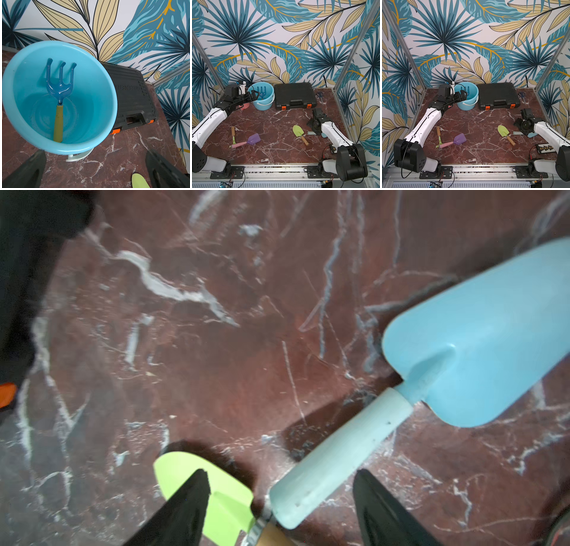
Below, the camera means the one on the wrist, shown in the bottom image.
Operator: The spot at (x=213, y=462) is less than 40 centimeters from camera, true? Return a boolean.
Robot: true
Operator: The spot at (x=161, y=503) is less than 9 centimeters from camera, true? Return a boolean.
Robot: false
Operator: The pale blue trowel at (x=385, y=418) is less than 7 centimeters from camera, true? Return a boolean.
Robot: false
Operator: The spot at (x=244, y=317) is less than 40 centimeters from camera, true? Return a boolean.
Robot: true
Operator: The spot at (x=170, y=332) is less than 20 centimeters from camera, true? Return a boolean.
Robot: true
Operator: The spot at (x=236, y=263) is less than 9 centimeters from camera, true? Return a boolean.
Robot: false
